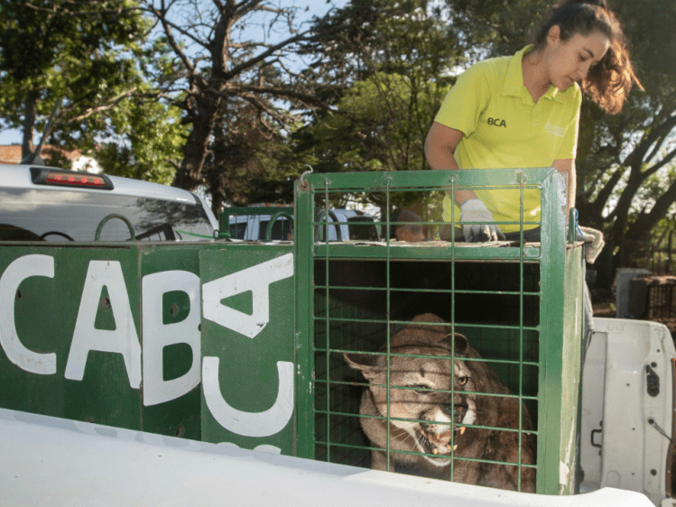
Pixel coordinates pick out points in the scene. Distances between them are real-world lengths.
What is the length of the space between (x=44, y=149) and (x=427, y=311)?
18373 mm

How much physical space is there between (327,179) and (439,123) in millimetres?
992

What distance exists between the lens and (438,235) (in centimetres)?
251

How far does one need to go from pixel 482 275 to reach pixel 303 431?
1496 millimetres

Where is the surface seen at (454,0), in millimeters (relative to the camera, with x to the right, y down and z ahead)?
(2388, -5182, 11267)

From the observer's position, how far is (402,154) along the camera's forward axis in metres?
15.8

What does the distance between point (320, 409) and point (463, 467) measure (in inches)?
28.5

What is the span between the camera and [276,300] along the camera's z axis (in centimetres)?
178

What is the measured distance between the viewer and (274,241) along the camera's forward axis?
2.09 m

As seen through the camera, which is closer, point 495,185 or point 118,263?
point 495,185

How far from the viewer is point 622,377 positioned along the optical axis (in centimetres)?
240

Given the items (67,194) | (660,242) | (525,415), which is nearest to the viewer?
(525,415)

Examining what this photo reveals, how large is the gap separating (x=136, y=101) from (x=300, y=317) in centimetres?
1605

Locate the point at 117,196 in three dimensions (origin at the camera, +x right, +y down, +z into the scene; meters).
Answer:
(-1.49, -0.39, 3.92)

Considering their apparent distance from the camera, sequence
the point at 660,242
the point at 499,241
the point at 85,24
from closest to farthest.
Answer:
1. the point at 499,241
2. the point at 660,242
3. the point at 85,24

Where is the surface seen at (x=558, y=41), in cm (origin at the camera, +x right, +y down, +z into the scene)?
(99, -96, 244)

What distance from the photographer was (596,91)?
2.67m

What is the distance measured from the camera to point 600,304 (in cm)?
1303

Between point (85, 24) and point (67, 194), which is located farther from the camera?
point (85, 24)

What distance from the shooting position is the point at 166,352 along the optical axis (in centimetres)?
202

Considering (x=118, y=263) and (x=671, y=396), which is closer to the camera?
(x=118, y=263)

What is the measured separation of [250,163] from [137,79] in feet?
15.7

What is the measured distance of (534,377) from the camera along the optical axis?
9.23 ft
